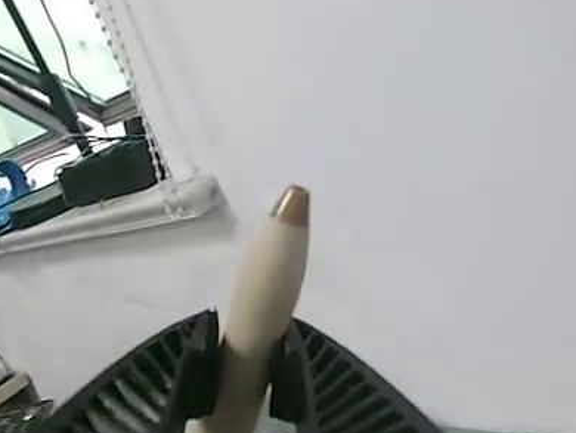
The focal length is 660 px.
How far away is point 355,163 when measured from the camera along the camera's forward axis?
533mm

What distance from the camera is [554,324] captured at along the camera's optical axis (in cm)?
49.0

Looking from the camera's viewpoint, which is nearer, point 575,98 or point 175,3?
point 575,98

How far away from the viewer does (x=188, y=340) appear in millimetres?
118

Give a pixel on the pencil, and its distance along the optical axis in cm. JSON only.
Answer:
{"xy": [248, 340], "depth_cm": 12.5}

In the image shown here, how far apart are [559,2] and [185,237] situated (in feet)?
1.49

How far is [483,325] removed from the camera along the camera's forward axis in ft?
1.74

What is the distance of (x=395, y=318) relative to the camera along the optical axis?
23.14 inches

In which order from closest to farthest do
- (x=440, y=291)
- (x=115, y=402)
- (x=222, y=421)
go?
(x=115, y=402), (x=222, y=421), (x=440, y=291)

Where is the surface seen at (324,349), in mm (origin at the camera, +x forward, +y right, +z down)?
(117, 6, 23)

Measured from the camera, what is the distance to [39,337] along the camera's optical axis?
1.11 metres

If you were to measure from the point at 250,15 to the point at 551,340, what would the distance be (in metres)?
0.34

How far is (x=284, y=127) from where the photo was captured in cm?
56.2

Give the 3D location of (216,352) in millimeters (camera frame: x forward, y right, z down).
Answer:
(126, -13, 26)

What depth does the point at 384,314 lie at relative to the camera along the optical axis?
593mm

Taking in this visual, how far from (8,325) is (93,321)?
302 mm

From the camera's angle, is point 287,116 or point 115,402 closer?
point 115,402

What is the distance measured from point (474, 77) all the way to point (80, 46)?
76.4cm
